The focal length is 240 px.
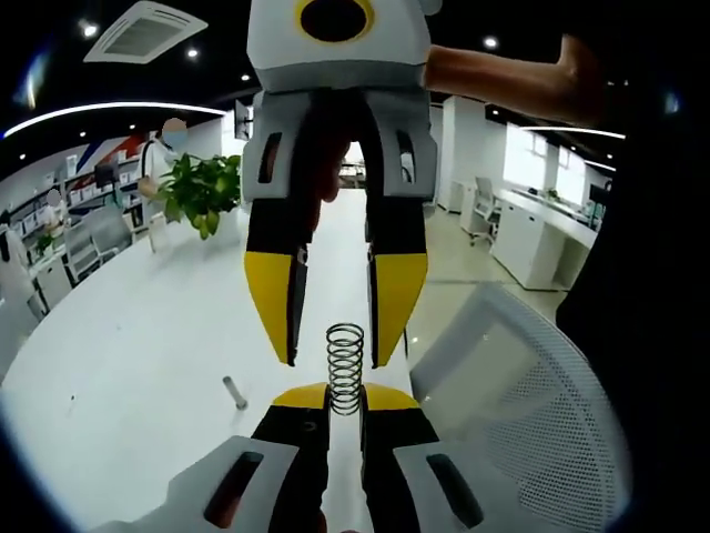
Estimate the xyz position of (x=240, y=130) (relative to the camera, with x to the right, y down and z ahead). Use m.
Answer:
(-0.939, -1.263, 1.581)

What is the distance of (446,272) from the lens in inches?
86.38

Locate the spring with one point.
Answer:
[345, 372]

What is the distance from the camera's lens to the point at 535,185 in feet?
13.421

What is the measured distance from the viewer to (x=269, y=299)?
0.090 m

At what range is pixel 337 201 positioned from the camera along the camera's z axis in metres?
1.318

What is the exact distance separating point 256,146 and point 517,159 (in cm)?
616.7

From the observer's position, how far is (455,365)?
0.259 meters

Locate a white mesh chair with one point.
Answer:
[521,412]

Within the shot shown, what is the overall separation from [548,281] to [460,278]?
106.2 cm

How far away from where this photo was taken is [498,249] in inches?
91.45

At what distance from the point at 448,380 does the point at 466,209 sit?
350.4cm

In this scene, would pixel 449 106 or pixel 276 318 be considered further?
pixel 449 106

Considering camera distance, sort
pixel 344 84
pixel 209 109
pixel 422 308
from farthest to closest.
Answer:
pixel 209 109 → pixel 422 308 → pixel 344 84

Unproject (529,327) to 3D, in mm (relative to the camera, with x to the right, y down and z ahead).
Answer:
(176, 49, 175)

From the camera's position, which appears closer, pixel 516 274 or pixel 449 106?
pixel 516 274

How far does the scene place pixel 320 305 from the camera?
445 mm

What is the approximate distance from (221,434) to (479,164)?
18.069 feet

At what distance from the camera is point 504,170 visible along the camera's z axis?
4.103 m
